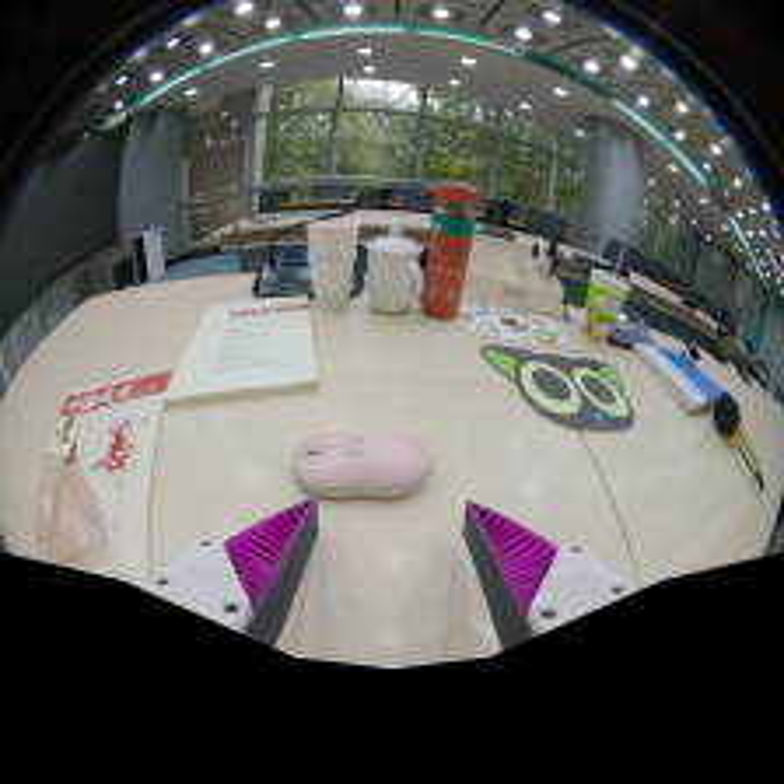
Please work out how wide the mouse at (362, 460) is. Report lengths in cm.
5.1 cm.
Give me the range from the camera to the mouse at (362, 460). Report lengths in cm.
21.3 cm.
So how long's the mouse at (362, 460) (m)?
0.104 m.
